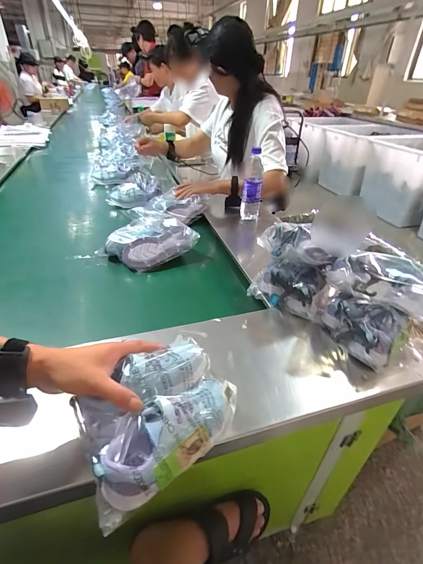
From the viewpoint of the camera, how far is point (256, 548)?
869mm

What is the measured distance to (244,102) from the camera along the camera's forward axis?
3.743 feet

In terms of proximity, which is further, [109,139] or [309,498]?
[109,139]

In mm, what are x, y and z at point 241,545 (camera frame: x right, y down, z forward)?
(53, 466, 530)

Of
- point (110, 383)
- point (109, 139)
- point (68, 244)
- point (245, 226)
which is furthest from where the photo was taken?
point (109, 139)

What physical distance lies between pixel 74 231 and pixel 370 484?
133.1cm

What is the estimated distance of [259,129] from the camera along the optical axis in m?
1.119

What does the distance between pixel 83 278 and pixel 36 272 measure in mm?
139

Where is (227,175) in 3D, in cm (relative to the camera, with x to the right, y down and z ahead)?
(7.2, -46.9, 131.4)

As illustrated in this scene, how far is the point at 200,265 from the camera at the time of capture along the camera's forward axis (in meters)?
0.853

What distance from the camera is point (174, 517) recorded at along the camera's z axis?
536 mm

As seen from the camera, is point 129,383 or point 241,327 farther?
point 241,327

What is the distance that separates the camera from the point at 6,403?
329 mm

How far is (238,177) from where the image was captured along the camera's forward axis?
1093 millimetres

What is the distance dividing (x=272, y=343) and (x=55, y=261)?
2.144 feet

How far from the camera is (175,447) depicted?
348 mm

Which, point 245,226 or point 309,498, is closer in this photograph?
point 309,498

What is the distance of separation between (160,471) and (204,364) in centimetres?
14.9

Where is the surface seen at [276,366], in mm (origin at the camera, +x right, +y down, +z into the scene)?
(116, 149, 531)

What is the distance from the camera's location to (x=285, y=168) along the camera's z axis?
109.9cm

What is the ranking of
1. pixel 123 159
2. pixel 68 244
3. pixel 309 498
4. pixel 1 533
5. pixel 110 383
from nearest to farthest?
pixel 110 383 → pixel 1 533 → pixel 309 498 → pixel 68 244 → pixel 123 159

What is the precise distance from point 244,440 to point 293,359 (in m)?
0.177

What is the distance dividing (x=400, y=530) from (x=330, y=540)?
21.9 cm
